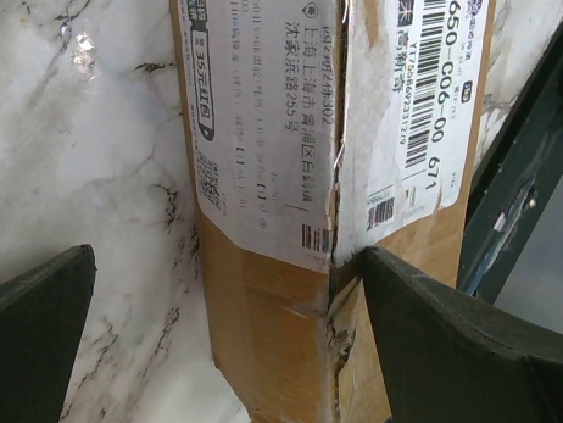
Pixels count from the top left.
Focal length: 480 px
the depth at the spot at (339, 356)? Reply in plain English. Depth: 15.4 cm.
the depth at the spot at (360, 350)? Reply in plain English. Depth: 16.1 cm.
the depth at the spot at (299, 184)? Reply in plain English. Depth: 12.8 cm.
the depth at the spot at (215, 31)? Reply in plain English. Depth: 12.7 cm.
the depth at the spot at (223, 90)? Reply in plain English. Depth: 13.3 cm.
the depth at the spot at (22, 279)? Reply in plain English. Depth: 10.9 cm.
